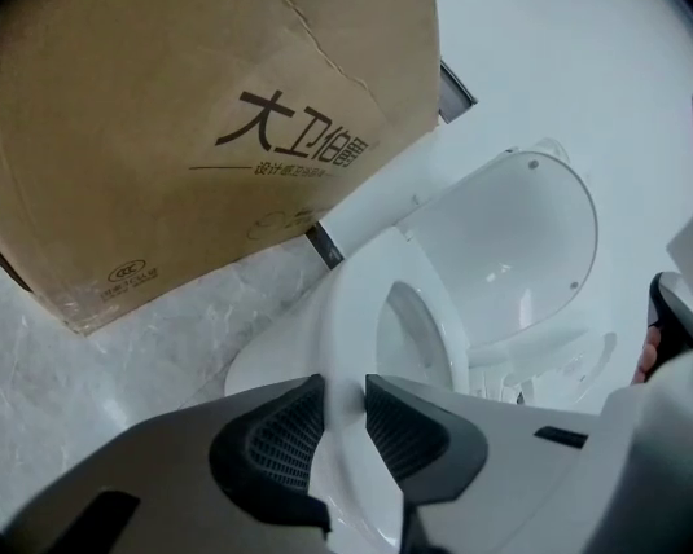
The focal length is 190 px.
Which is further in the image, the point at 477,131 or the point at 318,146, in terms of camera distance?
the point at 477,131

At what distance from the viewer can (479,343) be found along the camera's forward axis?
1.305 feet

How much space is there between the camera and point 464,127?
46.8 centimetres

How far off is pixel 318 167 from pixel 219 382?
20.62 inches

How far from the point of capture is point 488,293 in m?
0.364

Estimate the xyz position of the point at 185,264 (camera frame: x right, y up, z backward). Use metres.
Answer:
(-0.313, 0.025, -0.317)

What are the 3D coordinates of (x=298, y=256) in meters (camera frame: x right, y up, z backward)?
(-0.189, 0.079, -0.754)

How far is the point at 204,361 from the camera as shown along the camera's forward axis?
0.366 metres

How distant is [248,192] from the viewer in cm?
27.5

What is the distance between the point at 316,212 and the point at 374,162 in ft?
0.832

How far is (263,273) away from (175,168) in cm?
47.1

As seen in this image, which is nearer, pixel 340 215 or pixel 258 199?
pixel 258 199

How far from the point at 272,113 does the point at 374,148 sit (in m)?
0.331

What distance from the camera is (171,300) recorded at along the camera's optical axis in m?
0.348

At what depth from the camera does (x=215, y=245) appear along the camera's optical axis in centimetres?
34.8

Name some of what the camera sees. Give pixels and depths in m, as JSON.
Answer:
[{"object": "lid", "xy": [512, 246], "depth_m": 0.322}]

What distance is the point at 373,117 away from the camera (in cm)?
29.2

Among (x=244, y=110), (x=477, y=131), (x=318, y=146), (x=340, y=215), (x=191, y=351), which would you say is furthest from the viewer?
(x=340, y=215)
